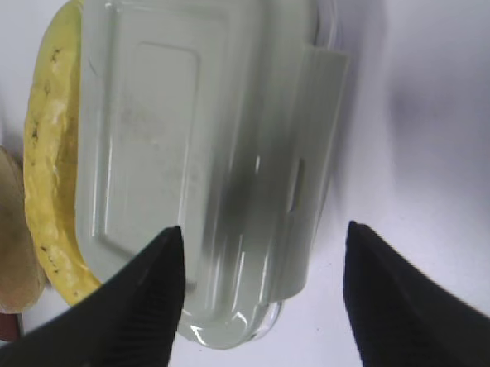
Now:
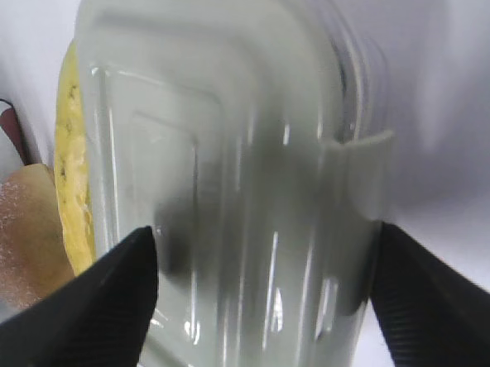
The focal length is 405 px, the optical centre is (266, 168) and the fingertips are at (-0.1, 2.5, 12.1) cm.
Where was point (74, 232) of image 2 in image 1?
[40, 195]
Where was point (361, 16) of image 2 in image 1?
out of view
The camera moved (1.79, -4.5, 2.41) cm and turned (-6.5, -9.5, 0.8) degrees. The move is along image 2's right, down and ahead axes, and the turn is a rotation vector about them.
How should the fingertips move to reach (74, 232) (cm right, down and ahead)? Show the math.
Same point in image 1: (40, 195)
Lens distortion: small
Without the rotation = (40, 195) rotated by (6.5, 9.5, -0.8) degrees = (122, 151)
Disparity in y = 151 − 232 = -81 px
Pixels from centre = 151 − 168 = -17 px
Depth = (focal length × move down − pixels from centre × move ahead) / disparity = (405 × (-4.5) − (-17) × 2.41) / (-81) = (-1822.5 − (-40.97)) / (-81) = -1781.53 / (-81) = 22.0 cm
Right of the camera = (x − centre x) × depth / focal length = (74 − 266) × 22.0 / 405 = -10.4 cm
Down from the camera = (y − centre y) × depth / focal length = (232 − 168) × 22.0 / 405 = 3.5 cm
From the fingertips = (right, down, depth) − fingertips = (-10.4, 3.5, 22.0) − (-0.1, 2.5, 12.1) = (-10.3, 1.0, 9.9) cm
Between the fingers? no
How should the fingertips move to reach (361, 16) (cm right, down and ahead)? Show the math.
Same point in image 1: out of view, so can't triangulate
Estimated depth ≈ 12.8 cm
Right of the camera = (x − centre x) × depth / focal length = (361 − 266) × 12.8 / 405 = 3.0 cm
Down from the camera = (y − centre y) × depth / focal length = (16 − 168) × 12.8 / 405 = -4.8 cm
From the fingertips = (right, down, depth) − fingertips = (3.0, -4.8, 12.8) − (-0.1, 2.5, 12.1) = (3.1, -7.3, 0.7) cm
Between the fingers? no
